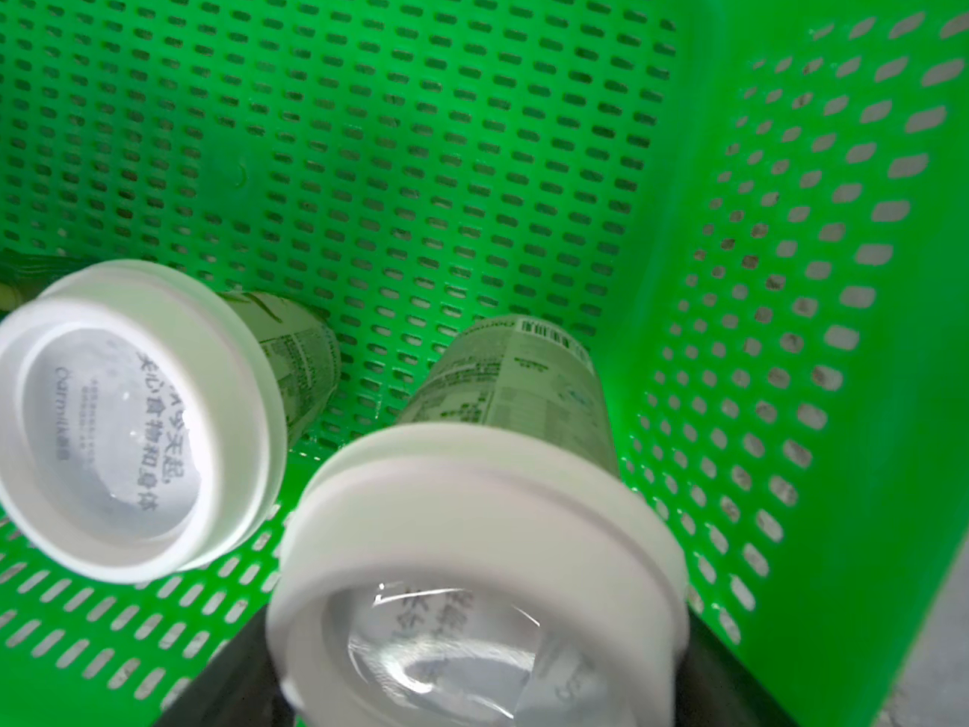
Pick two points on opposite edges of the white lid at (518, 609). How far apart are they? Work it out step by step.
True size ~ 6.0 cm
Opposite edges: (271, 601), (686, 615)
Apparent size = sqrt((686 - 271)**2 + (615 - 601)**2) = 415 px
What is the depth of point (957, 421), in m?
0.076
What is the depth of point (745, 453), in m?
0.115
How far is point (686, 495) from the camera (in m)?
0.133
